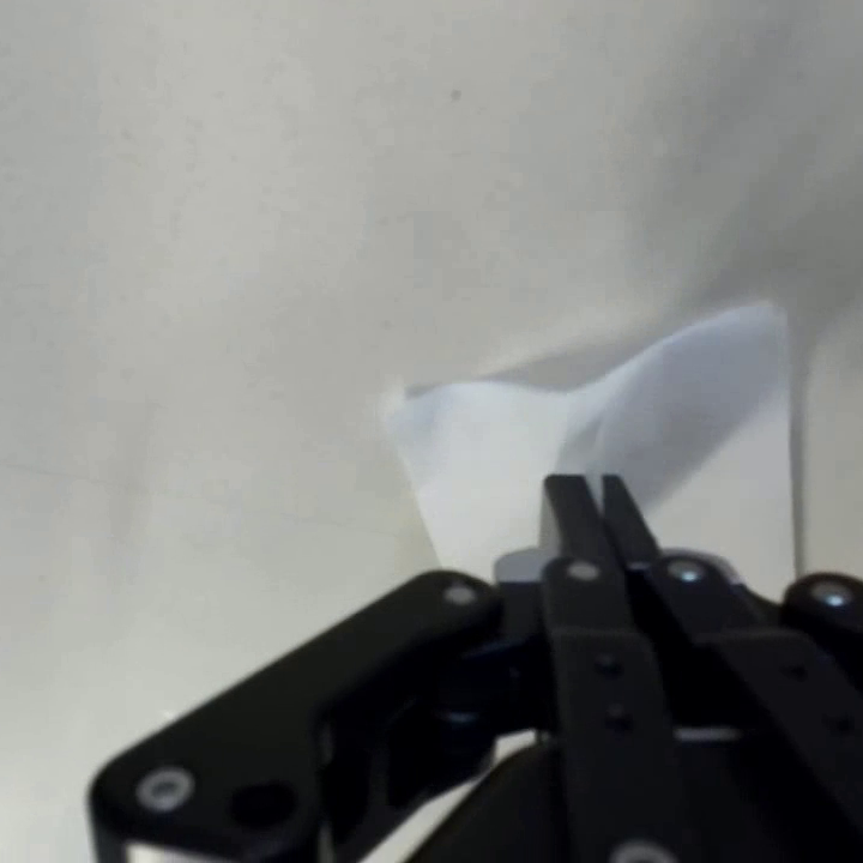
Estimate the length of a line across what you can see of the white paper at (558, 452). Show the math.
True size ≈ 8.6 cm
Endpoints: (397, 455), (792, 449)
Apparent size = sqrt((792 - 397)^2 + (455 - 449)^2) = 395 px
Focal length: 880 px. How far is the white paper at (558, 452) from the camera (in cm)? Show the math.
Depth = focal length * true size / apparent size = 880 * 8.6 / 395 = 19.2 cm
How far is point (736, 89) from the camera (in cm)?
13.4
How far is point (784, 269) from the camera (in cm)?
15.8
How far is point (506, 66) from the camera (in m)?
0.131
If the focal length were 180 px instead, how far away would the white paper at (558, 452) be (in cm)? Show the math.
Depth = focal length * true size / apparent size = 180 * 8.6 / 395 = 3.9 cm
